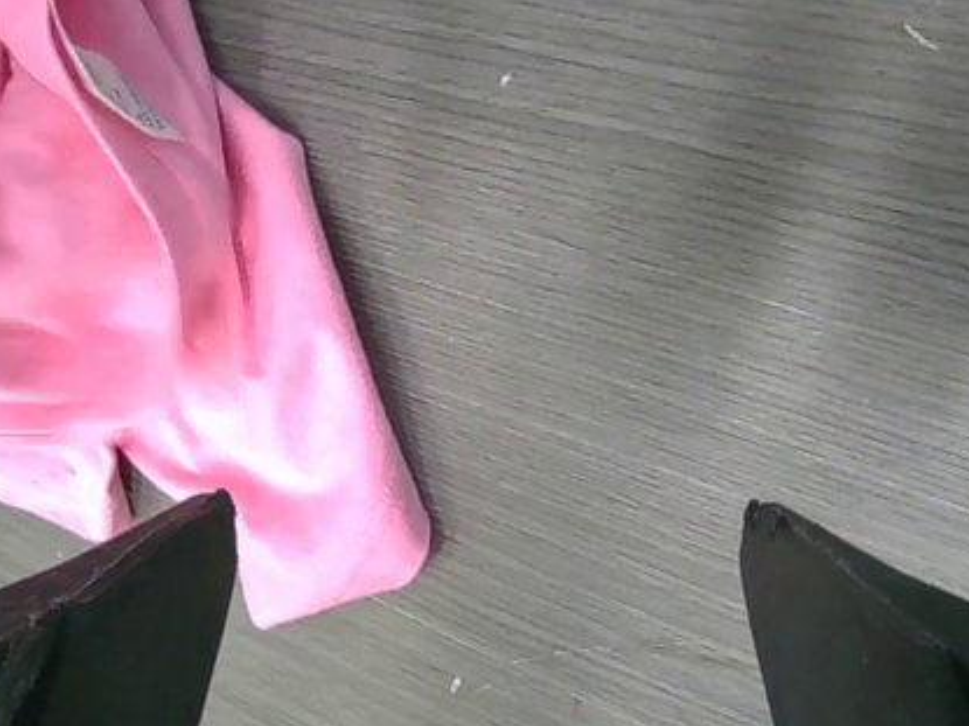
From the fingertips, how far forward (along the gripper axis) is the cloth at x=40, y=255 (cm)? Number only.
12.5

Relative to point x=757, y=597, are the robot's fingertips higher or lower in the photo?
higher

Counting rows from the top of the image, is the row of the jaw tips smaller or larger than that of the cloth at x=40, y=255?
larger

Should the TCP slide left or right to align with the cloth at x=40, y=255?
left

